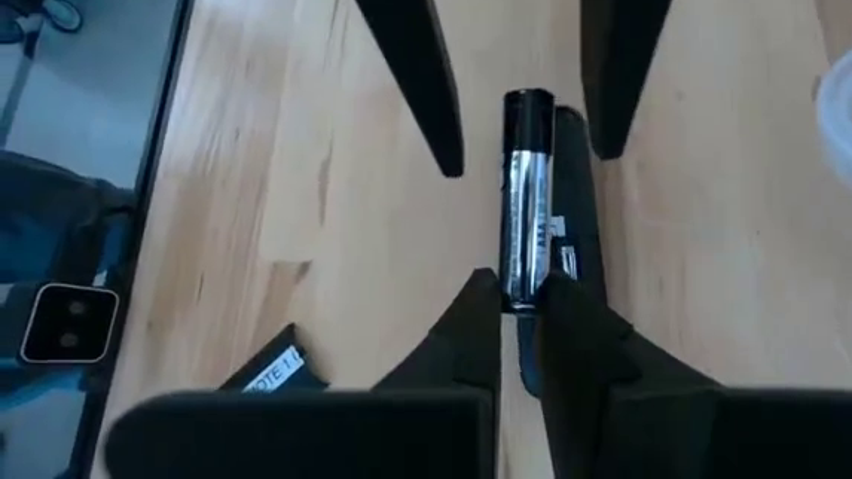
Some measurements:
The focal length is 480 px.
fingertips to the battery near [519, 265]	1.7 cm
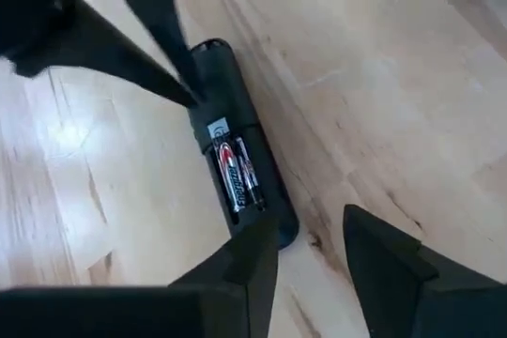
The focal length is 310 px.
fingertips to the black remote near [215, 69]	11.9 cm
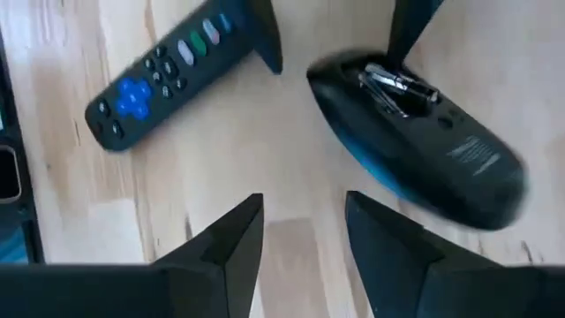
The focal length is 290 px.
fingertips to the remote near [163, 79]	13.0 cm
